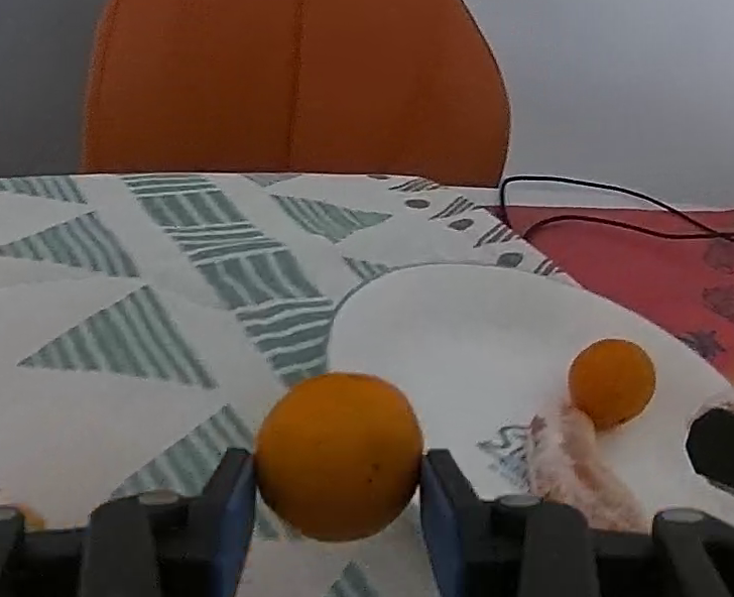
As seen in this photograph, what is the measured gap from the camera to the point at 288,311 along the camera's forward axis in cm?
35.7

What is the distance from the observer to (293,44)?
741mm

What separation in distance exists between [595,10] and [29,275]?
914mm

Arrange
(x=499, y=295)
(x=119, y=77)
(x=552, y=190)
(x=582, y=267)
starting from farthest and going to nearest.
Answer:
1. (x=552, y=190)
2. (x=119, y=77)
3. (x=582, y=267)
4. (x=499, y=295)

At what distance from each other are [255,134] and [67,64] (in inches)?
38.45

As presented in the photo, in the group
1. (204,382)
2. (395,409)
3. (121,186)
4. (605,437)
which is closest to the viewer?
(395,409)

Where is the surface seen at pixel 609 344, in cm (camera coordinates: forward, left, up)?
(32.4, -10.9, -2.1)

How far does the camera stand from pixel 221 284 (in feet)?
1.19

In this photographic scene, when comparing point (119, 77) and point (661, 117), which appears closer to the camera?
point (119, 77)

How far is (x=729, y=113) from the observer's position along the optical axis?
0.83 m

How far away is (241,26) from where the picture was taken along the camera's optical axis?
68.3 cm

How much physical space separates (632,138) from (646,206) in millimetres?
308

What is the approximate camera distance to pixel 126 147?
597 millimetres

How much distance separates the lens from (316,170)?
79.0 cm

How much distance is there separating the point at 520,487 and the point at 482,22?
3.442 ft

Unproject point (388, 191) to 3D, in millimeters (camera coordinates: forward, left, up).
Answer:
(525, -15, 75)

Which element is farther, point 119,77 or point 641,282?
point 119,77

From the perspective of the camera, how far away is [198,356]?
0.31 meters

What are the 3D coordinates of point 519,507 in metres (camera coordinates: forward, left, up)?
(0.105, -0.022, -0.031)

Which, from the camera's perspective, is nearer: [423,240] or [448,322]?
[448,322]

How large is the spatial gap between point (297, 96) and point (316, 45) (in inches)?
2.25

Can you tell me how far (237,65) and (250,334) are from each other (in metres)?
0.43

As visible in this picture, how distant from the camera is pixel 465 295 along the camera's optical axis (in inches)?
14.00
